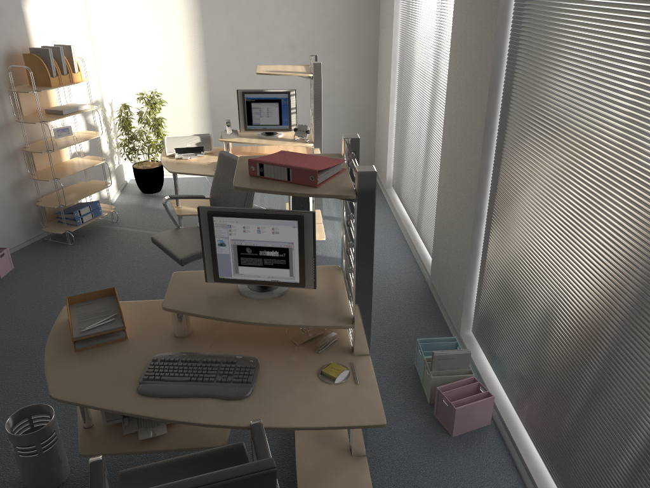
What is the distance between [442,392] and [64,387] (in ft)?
6.23

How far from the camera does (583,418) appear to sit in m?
2.34

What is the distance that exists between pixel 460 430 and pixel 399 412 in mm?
349

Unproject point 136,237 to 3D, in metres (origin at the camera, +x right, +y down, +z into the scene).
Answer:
(-1.76, -0.06, 5.27)

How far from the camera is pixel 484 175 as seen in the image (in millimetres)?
3278

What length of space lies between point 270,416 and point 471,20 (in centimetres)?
252

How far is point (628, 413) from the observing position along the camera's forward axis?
6.63 feet

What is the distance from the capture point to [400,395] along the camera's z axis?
10.8 ft

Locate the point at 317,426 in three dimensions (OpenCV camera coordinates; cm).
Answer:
(-3, 67, 206)

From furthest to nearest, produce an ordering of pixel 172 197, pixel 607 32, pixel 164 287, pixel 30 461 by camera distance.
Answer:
pixel 164 287, pixel 172 197, pixel 30 461, pixel 607 32

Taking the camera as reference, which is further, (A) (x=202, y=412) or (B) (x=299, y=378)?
(B) (x=299, y=378)

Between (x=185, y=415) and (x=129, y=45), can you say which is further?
(x=129, y=45)

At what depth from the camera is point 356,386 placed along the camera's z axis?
7.42 feet

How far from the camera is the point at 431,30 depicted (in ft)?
14.6

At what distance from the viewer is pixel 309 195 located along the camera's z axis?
2.14m

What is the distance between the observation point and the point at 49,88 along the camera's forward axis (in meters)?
4.67

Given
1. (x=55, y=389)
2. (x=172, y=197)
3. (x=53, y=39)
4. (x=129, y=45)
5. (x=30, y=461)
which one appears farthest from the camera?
(x=129, y=45)

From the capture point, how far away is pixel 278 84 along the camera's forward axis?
6468 mm

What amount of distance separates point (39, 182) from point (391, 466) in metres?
4.14

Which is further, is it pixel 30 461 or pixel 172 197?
pixel 172 197

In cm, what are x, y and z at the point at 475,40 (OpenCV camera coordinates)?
(87, -117, 325)

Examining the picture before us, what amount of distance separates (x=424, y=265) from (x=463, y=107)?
1533 millimetres

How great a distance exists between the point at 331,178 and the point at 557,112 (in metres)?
1.05
